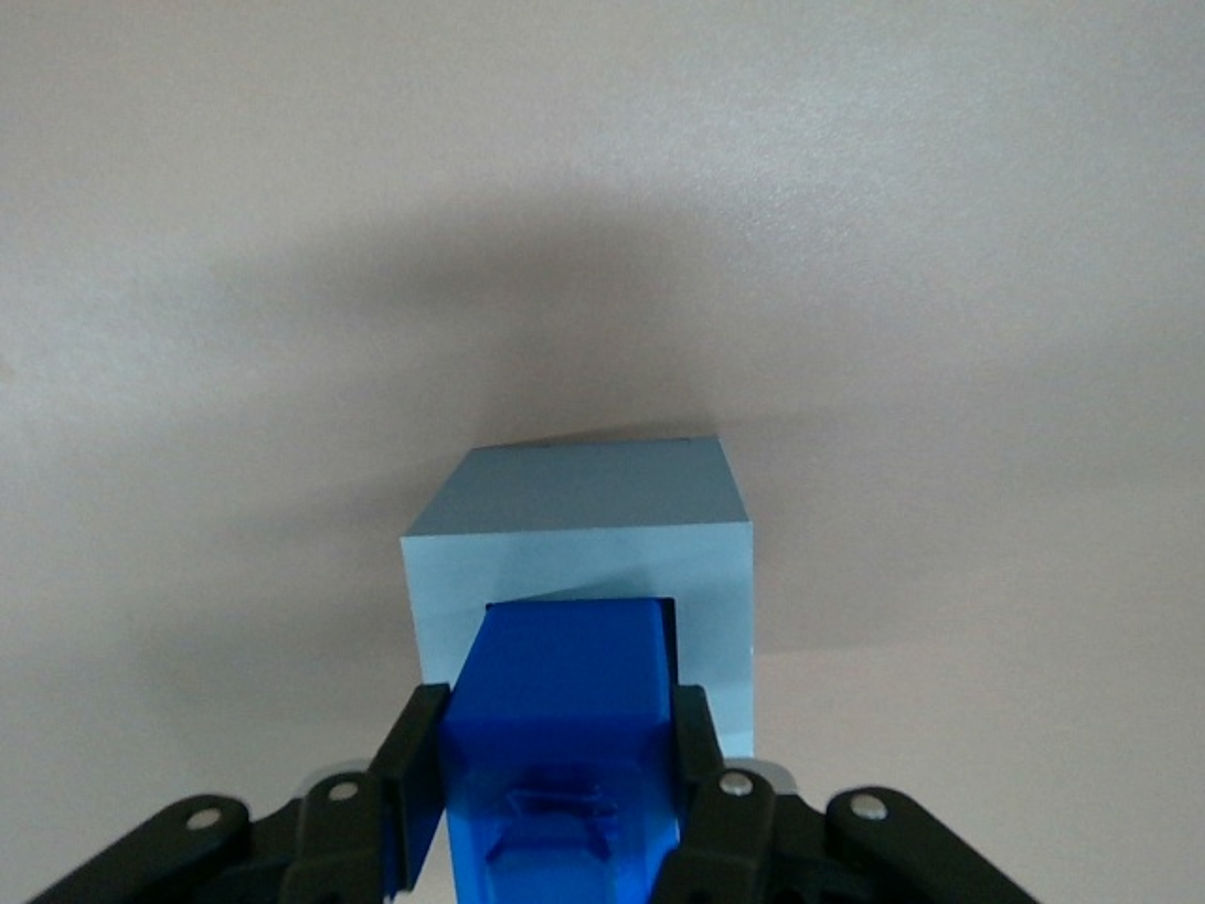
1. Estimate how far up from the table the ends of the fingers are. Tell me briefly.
The tips are 4.6 in up.
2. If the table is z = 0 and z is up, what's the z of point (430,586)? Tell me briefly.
It's 3.1 in up.
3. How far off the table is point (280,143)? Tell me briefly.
Its height is 0.0 in.
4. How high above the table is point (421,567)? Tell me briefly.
Its height is 3.1 in.
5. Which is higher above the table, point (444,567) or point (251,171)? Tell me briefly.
It's point (444,567).
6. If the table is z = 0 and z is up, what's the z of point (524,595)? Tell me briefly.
Its height is 3.1 in.
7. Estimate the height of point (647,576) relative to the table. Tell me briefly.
Its height is 3.0 in.
